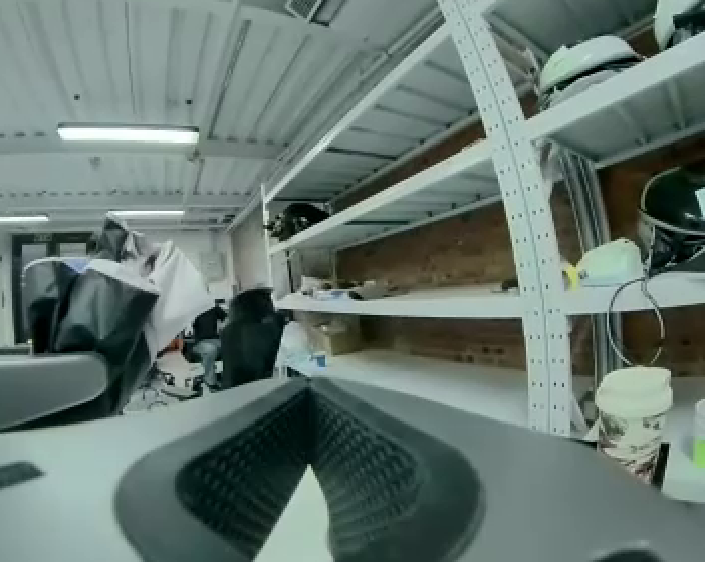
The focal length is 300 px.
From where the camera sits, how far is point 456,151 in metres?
1.521

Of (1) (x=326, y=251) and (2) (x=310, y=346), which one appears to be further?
(1) (x=326, y=251)

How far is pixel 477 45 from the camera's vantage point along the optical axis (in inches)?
27.27

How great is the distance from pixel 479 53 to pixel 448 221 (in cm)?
104.6

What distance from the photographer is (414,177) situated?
982mm

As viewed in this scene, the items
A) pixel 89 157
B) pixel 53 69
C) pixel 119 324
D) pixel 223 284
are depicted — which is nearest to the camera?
pixel 119 324

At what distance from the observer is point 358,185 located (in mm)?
2249

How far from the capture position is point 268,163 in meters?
3.797

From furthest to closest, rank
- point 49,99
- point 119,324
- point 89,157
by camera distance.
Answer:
point 89,157 > point 49,99 > point 119,324

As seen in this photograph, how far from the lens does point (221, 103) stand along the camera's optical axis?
2.387 metres

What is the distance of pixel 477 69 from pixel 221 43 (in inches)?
64.56

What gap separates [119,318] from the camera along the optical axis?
14.1 centimetres

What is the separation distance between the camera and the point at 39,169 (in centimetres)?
262.8

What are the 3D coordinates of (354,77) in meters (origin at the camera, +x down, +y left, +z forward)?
(-1.549, -0.048, 2.007)

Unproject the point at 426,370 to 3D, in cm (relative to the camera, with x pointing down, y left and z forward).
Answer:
(49.5, -41.0, 166.9)

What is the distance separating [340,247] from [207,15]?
2.081 metres

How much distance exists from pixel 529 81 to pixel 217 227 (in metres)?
5.422

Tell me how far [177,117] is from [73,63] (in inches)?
45.61

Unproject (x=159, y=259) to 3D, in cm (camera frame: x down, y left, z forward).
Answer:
(-1.1, 13.0, 18.1)

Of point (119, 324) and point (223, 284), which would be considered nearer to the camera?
point (119, 324)

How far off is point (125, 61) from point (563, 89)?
2.722 m

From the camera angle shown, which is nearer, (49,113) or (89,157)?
(49,113)

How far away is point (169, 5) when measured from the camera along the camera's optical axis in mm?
1054
